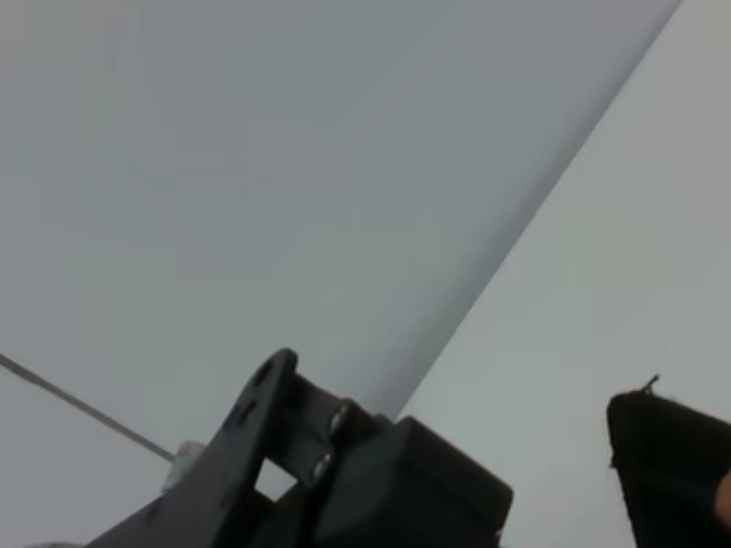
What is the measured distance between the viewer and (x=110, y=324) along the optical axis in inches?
28.23

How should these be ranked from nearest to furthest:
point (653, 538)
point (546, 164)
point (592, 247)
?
point (653, 538) < point (592, 247) < point (546, 164)

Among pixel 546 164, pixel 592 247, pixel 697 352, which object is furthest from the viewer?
pixel 546 164

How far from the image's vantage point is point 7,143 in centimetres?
67.6

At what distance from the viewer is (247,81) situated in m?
0.710

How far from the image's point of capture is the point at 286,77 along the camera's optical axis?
28.20 inches

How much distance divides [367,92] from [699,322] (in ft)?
0.802

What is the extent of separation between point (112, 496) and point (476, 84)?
311 mm

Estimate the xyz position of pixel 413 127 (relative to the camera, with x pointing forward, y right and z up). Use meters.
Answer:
(0.747, 0.027, 0.083)

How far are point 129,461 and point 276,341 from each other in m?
0.106

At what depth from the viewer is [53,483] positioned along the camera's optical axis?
72.8 centimetres

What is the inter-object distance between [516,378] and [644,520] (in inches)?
17.86

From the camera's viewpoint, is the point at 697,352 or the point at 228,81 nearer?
the point at 697,352

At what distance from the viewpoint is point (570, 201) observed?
0.718 metres

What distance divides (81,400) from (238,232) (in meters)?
0.126

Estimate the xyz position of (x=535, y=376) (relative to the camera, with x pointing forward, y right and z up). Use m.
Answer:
(0.651, 0.083, -0.050)

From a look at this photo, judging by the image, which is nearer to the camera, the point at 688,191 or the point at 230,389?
the point at 688,191

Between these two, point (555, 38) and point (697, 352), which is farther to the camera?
point (555, 38)

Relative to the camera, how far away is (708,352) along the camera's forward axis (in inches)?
22.13

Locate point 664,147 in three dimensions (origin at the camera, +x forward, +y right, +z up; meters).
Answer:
(0.677, 0.152, 0.065)

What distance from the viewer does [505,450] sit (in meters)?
0.635

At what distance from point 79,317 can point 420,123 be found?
21.8 cm

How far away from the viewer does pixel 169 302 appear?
725mm
